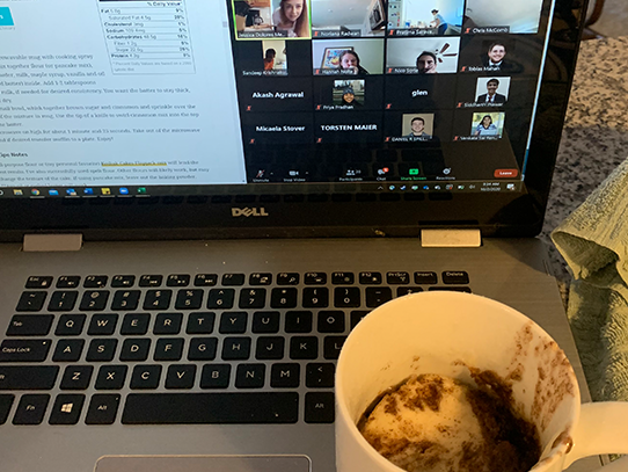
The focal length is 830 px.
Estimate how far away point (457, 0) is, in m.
0.451
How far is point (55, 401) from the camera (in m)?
0.456
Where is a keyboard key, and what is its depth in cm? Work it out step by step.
Position in the image: (212, 408)
Opposite edges: (124, 408), (298, 408)
Size in the image = 298 - 124 = 174 px
Physical size ≈ 9.5 cm
Distance from the camera = focal length · physical size / size in the image = 830 · 9.5 / 174 = 45.3 cm
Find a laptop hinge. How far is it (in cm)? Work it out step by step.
Position in the image: (52, 242)
Opposite edges: (22, 245), (82, 241)
Size in the image = √((82 - 22)² + (245 - 241)²) = 60 px
Physical size ≈ 4.0 cm
Distance from the camera = focal length · physical size / size in the image = 830 · 4.0 / 60 = 55.3 cm
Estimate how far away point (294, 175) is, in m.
0.516
